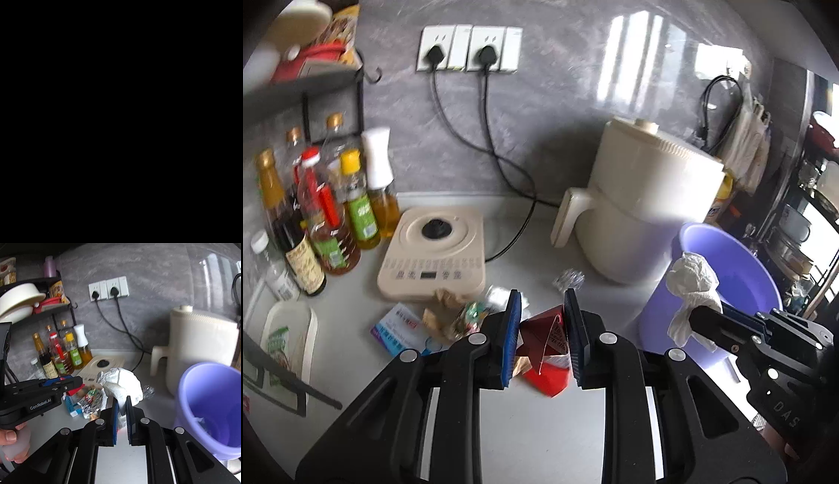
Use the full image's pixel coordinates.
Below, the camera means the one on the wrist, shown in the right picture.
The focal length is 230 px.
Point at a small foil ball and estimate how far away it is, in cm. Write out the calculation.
Position in the image: (569, 279)
Endpoints: (558, 291), (581, 271)
Apparent size = sqrt((581 - 558)^2 + (291 - 271)^2) = 30 px
True size ≈ 4.5 cm
Distance from the camera = focal length * true size / apparent size = 230 * 4.5 / 30 = 34.5 cm
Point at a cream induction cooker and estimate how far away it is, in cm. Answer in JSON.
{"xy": [435, 257], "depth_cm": 33.4}
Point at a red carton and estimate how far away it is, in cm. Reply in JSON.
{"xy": [548, 380], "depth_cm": 22.2}
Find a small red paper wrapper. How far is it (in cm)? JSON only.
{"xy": [547, 331], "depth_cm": 10.1}
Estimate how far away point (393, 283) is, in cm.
27.7
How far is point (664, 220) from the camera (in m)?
0.30
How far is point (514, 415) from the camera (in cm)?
20.0
